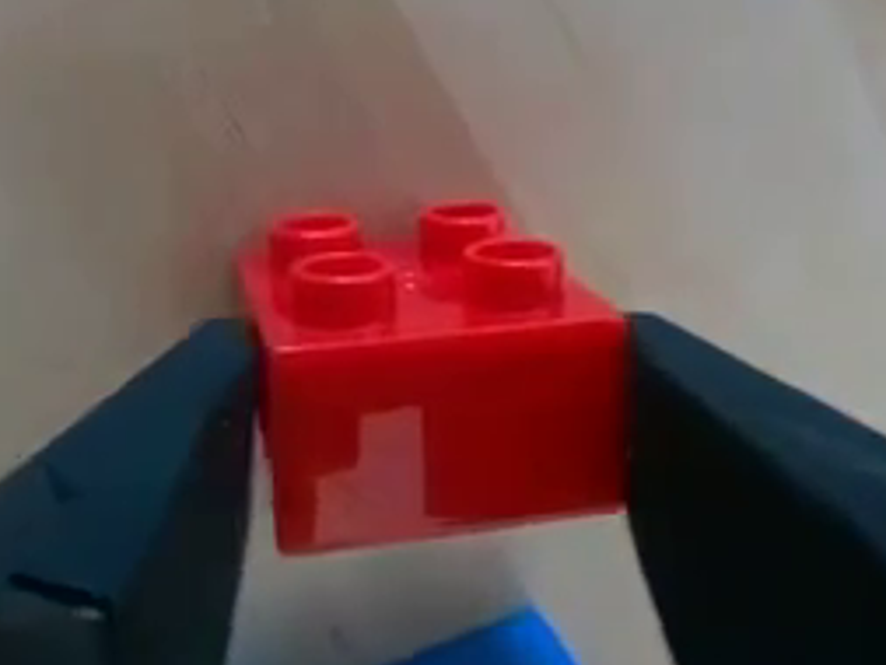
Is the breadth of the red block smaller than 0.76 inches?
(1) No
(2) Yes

1

